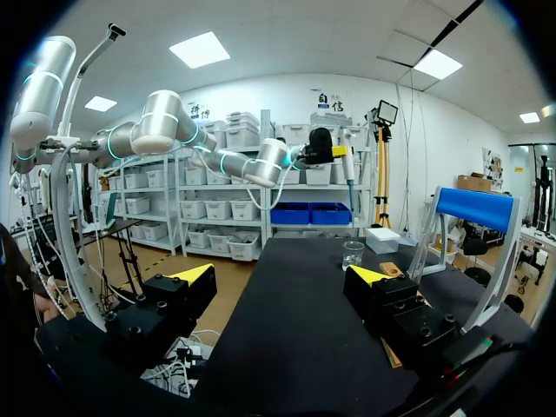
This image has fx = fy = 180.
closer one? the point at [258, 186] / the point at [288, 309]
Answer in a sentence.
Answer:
The closer one is the point at [288, 309].
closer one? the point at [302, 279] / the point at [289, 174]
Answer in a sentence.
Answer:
The closer one is the point at [302, 279].
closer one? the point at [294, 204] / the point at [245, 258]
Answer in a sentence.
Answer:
The closer one is the point at [245, 258].
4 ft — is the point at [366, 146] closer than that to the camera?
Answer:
No.
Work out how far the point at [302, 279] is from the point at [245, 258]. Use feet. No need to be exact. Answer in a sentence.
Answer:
I get 5 ft.
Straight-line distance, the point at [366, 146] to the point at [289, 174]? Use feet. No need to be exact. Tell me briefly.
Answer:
About 3 ft apart.
